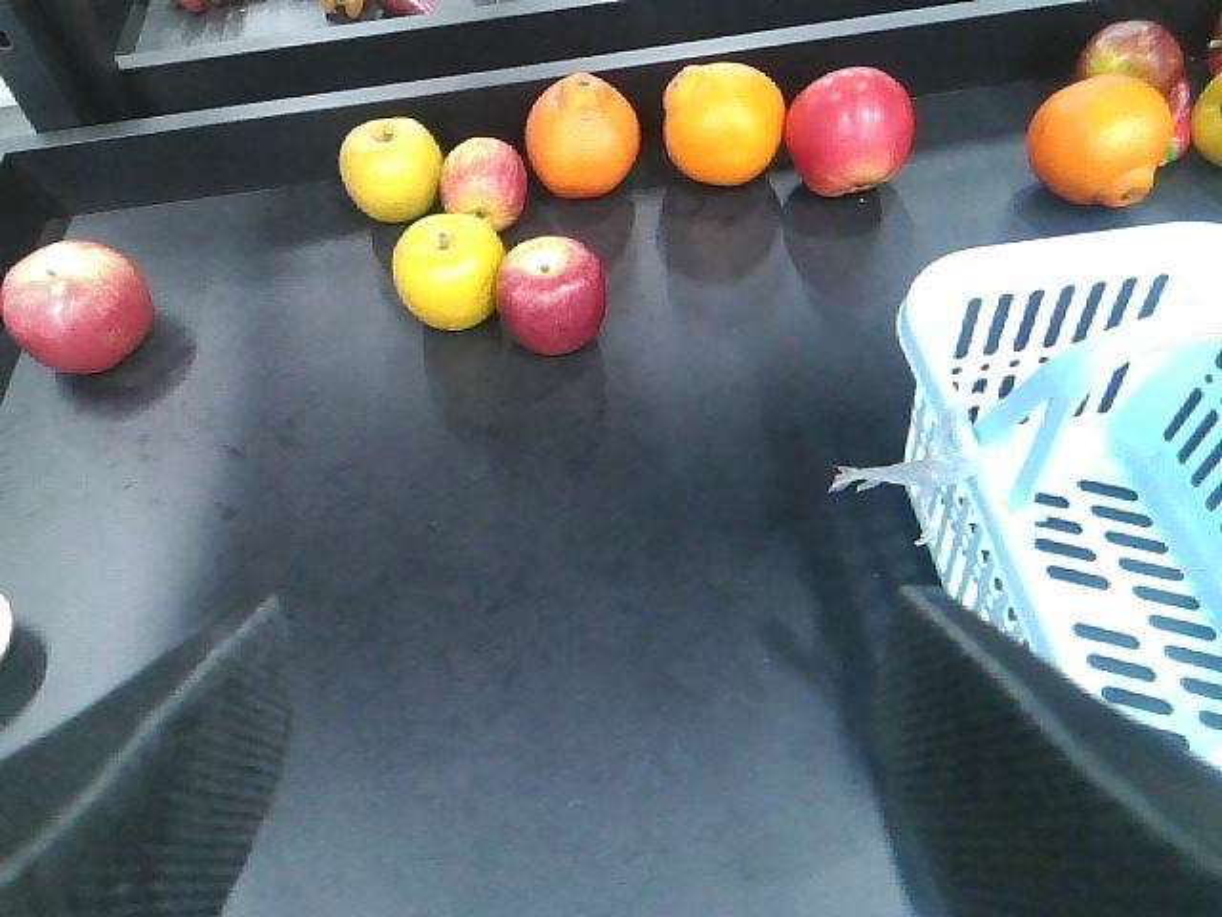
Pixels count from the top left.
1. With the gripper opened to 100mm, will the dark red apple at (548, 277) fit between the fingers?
yep
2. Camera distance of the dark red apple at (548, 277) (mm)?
611
